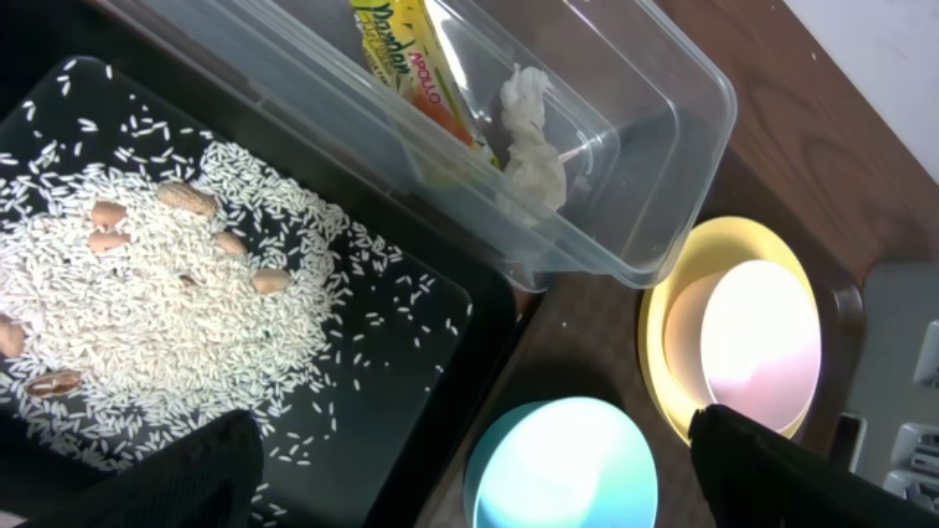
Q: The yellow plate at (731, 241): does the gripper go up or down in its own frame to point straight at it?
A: down
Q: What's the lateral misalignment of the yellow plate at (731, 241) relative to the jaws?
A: right by 203 millimetres
